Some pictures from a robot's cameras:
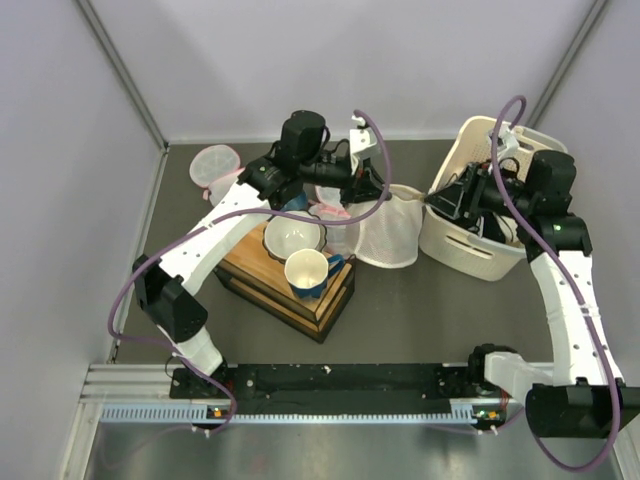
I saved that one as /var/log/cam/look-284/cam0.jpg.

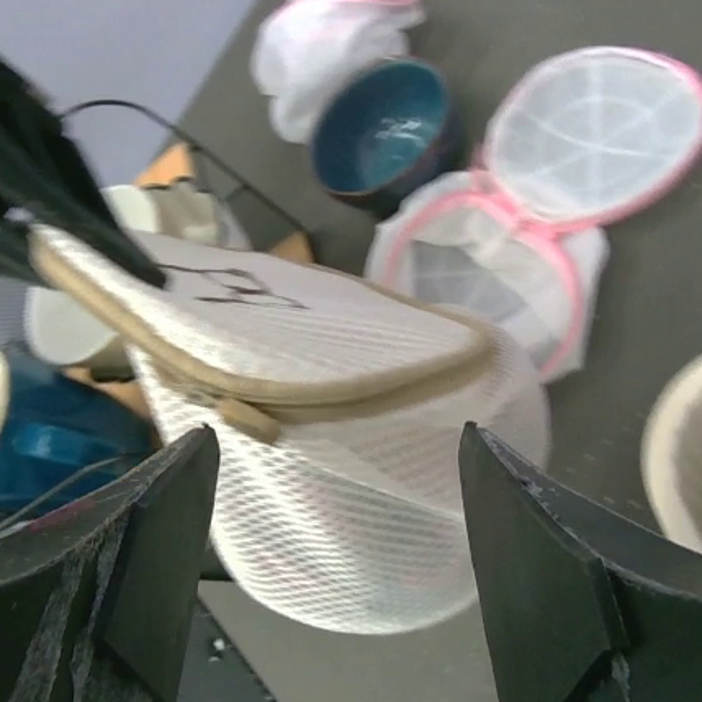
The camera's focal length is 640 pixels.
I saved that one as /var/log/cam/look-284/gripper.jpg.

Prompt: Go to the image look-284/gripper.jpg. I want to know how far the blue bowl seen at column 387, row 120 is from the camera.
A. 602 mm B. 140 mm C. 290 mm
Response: A. 602 mm

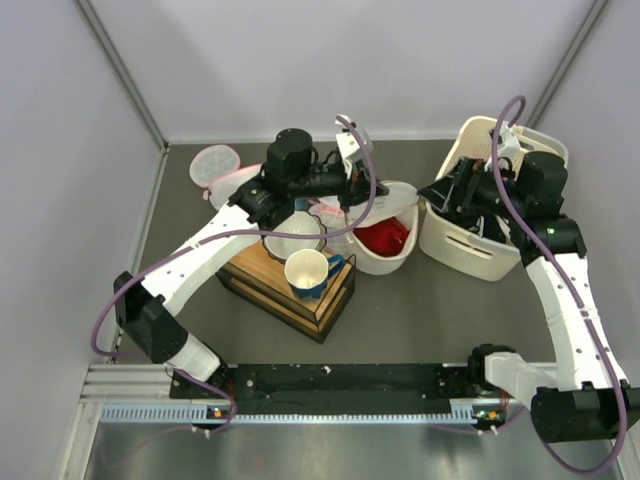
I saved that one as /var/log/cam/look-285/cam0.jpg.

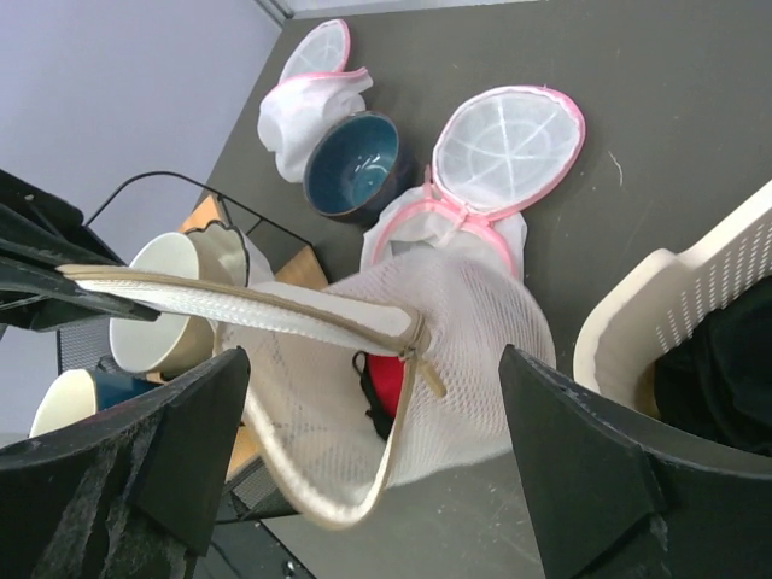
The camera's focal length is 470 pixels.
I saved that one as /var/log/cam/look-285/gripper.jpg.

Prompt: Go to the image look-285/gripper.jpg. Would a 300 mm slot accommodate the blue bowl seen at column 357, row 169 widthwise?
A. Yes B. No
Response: A. Yes

